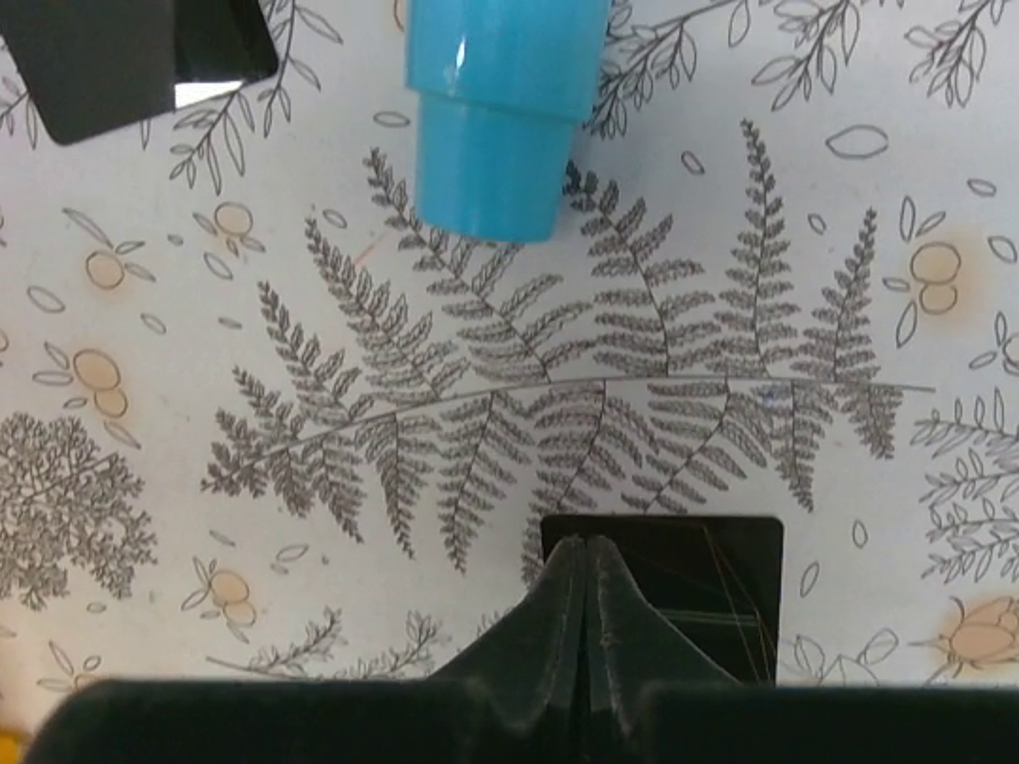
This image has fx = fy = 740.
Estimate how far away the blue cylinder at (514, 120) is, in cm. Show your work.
Real size ≈ 2.6 cm
Edges: (419, 120), (582, 120)
Size in the image = 582 − 419 = 163 px
Distance from the camera = focal length × real size ÷ size in the image = 740 × 2.6 ÷ 163 = 11.8 cm
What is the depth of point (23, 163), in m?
0.153
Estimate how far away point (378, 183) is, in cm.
14.5
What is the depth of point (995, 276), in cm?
13.7
